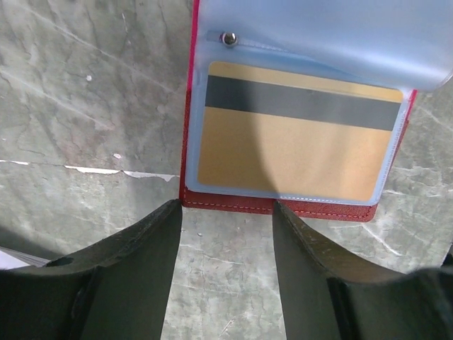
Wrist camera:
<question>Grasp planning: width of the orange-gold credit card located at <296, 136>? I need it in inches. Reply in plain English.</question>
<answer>The real-world width of the orange-gold credit card located at <296, 136> is close to 2.1 in.</answer>
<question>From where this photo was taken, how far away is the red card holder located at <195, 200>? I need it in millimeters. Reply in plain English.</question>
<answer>From the viewpoint of this photo, the red card holder located at <195, 200> is 150 mm away.</answer>
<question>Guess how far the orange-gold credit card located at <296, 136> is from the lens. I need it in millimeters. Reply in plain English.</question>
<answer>In camera coordinates, the orange-gold credit card located at <296, 136> has a depth of 136 mm.</answer>
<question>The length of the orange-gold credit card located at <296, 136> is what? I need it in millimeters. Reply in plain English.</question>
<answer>Taking its longest dimension, the orange-gold credit card located at <296, 136> measures about 85 mm.</answer>
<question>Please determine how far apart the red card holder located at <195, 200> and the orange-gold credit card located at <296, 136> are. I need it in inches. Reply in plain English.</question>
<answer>As the crow flies, the red card holder located at <195, 200> to the orange-gold credit card located at <296, 136> is 2.3 in.</answer>
